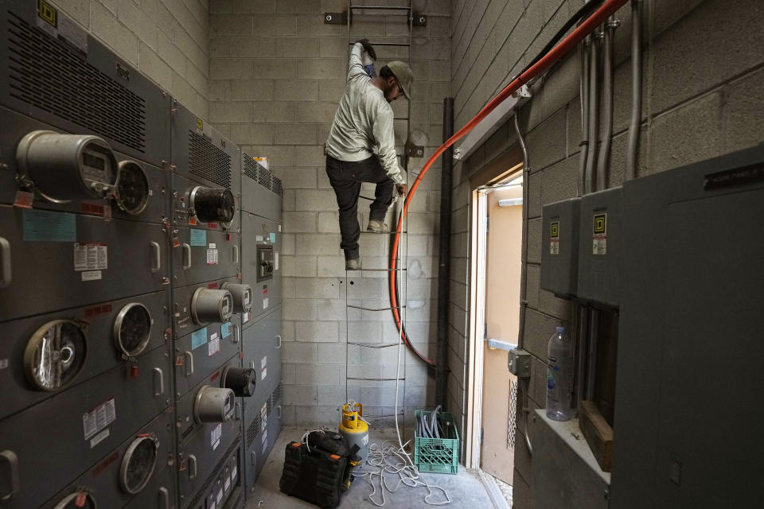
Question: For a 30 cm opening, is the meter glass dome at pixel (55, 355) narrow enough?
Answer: yes

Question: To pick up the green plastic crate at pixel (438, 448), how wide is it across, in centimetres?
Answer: 33.1 cm

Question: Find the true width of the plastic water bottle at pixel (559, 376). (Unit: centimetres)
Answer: 7.3 cm

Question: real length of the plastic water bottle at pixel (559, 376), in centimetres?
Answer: 26.7 cm

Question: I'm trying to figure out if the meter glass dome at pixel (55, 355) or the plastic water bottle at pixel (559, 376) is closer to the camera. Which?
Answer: the meter glass dome

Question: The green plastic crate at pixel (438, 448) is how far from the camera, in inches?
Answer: 82.3 in

